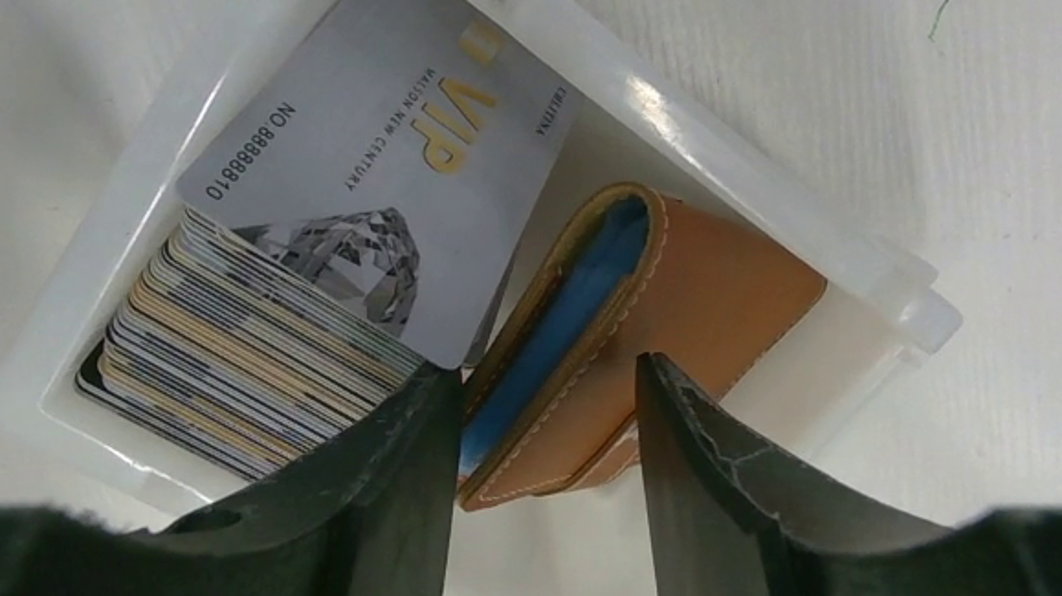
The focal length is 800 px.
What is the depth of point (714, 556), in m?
0.076
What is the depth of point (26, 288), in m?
0.212
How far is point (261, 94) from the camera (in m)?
0.132
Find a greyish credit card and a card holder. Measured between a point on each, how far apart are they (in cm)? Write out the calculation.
Greyish credit card: pixel (298, 178), depth ≈ 13.4 cm
Card holder: pixel (615, 274), depth ≈ 14.7 cm
Gap across the image ≈ 5.7 cm
Depth gap = 14.7 − 13.4 = 1.3 cm
Straight-line distance = √(gap across the image² + depth gap²) = √(5.7² + 1.3²) = 5.8 cm
